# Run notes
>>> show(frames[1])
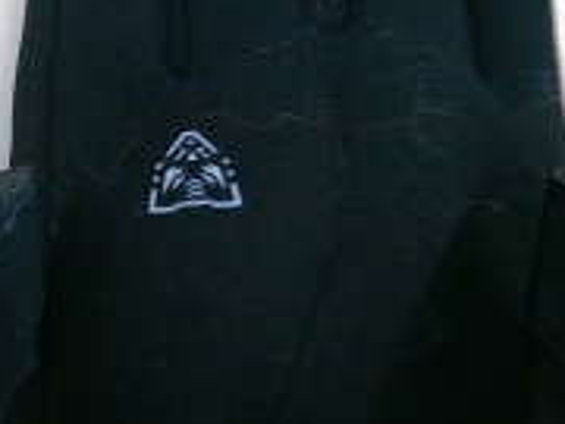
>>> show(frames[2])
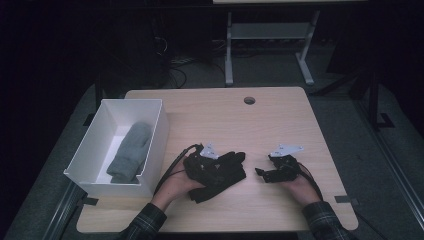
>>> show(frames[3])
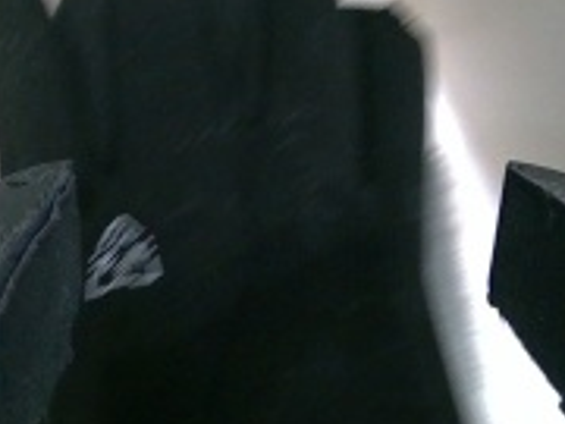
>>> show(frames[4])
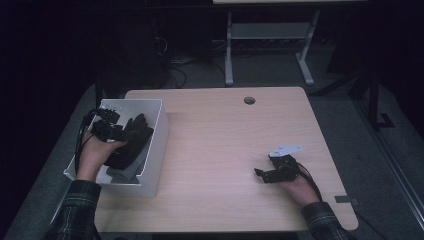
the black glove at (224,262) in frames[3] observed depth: 8.7 in
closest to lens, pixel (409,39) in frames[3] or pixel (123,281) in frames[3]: pixel (123,281) in frames[3]
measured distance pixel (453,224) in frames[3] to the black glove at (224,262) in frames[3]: 3.1 in
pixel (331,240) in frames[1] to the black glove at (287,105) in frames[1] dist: 0.8 in
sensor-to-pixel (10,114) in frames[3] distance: 8.7 in
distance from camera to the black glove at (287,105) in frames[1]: 3.8 in
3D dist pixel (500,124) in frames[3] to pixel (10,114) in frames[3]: 6.4 in
